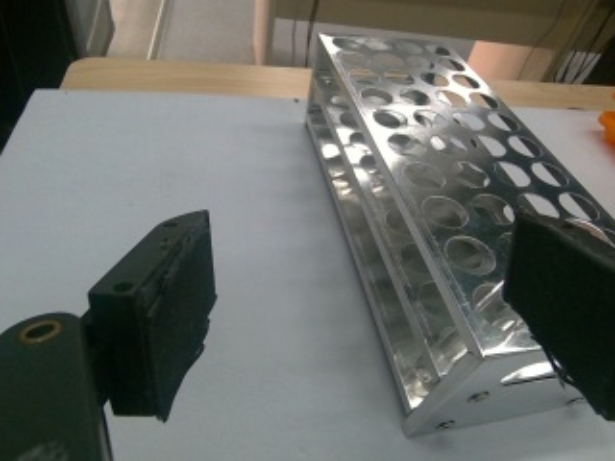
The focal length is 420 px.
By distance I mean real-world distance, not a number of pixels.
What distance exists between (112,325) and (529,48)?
1.889 metres

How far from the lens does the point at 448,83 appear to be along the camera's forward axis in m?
0.261

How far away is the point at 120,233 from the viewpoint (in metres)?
0.235

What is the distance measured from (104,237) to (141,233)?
1.9 cm

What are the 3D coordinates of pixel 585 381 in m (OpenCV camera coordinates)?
(0.051, 0.028, 0.075)

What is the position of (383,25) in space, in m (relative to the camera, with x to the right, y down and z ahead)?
(0.264, -0.710, 1.436)

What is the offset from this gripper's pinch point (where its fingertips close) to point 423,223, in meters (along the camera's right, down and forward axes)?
(0.034, -0.010, 0.052)

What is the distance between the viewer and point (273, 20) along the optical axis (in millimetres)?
1446

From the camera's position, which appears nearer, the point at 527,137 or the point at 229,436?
the point at 229,436

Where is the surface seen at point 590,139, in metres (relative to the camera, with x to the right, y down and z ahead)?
(0.274, -0.088, 0.394)

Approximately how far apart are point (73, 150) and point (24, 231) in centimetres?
7.4

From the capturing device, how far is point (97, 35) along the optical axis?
1551mm

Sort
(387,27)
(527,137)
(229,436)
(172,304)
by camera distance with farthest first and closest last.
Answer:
(387,27) → (527,137) → (229,436) → (172,304)

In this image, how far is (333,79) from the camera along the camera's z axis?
0.284 m

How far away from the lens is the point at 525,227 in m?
0.093

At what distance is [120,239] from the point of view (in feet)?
0.763

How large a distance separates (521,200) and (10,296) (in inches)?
9.54

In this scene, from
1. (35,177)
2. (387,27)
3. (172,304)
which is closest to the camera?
(172,304)

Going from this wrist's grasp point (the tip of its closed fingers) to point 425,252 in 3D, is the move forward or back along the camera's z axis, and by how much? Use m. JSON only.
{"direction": "forward", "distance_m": 0.044}

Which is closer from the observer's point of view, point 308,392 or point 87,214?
point 308,392

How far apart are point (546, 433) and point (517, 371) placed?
0.070 meters

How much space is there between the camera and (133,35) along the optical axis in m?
1.910

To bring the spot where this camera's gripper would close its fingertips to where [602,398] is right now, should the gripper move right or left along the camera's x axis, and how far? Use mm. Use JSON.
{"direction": "right", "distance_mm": 39}

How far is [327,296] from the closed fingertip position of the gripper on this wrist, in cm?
11.4

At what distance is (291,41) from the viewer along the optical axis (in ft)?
4.897

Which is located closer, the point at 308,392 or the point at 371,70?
the point at 308,392

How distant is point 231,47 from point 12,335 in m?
2.131
